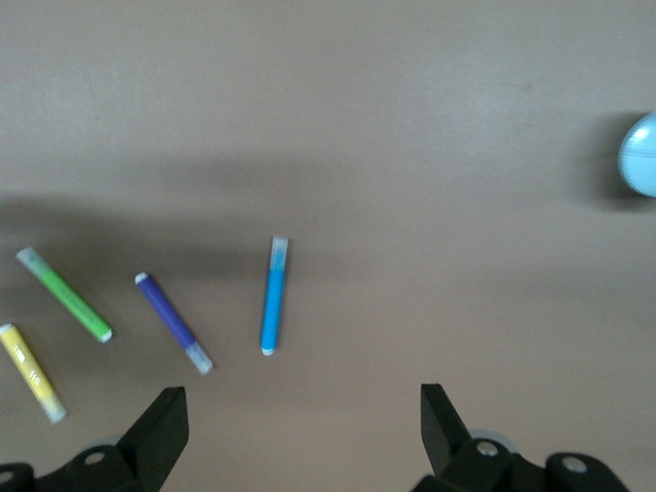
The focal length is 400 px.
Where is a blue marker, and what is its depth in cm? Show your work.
Pixel: (145, 281)
Endpoints: (138, 274), (209, 371)
Size in pixels = sqrt((209 - 138)^2 + (371 - 274)^2) = 120 px
True size: about 13.4 cm
Depth = focal length * true size / size in pixels = 400 * 13.4 / 120 = 44.7 cm
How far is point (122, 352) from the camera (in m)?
0.47
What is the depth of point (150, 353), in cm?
46.3
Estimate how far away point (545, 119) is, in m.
0.36
